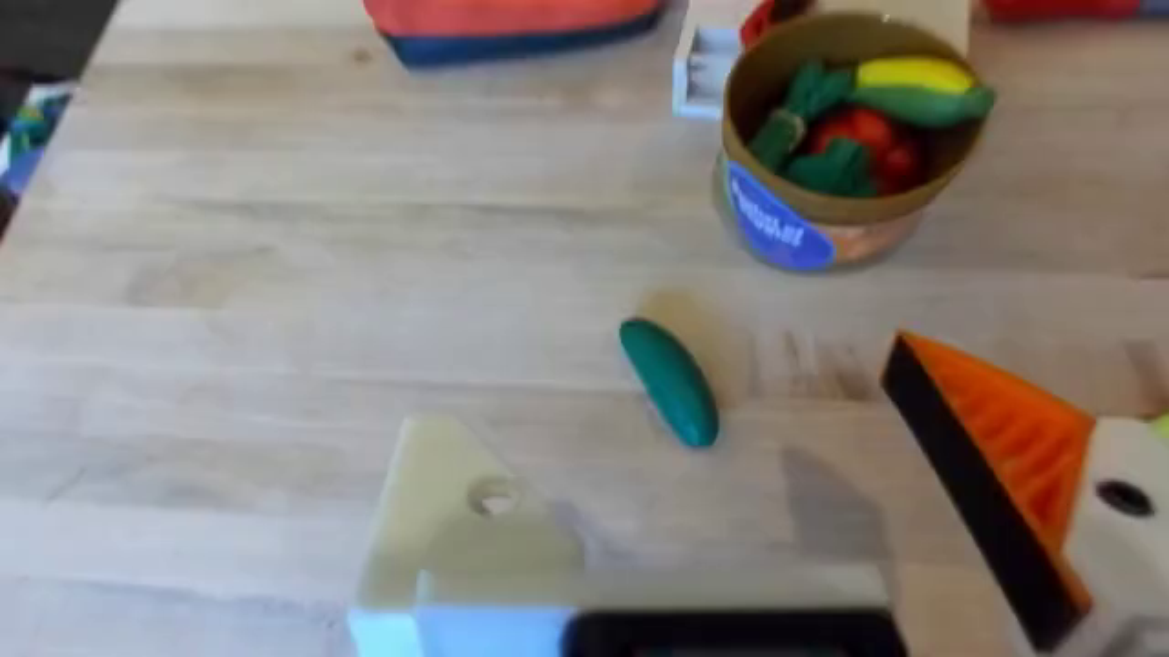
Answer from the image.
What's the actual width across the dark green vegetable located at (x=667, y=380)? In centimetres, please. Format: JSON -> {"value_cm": 3}
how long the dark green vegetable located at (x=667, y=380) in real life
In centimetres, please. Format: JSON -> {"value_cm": 9}
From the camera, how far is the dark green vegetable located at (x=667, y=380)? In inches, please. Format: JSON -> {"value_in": 15}
